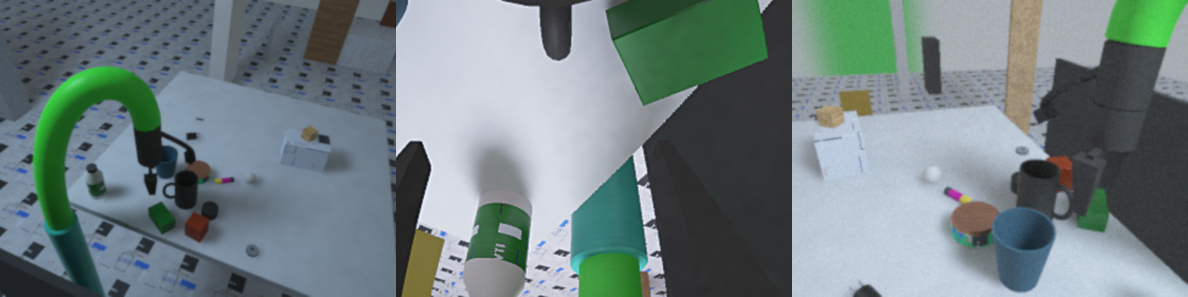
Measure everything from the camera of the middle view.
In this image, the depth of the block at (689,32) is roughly 16 cm.
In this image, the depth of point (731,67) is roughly 17 cm.
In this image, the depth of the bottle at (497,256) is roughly 25 cm.
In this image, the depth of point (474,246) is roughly 26 cm.
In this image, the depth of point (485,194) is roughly 30 cm.
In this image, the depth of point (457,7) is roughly 18 cm.
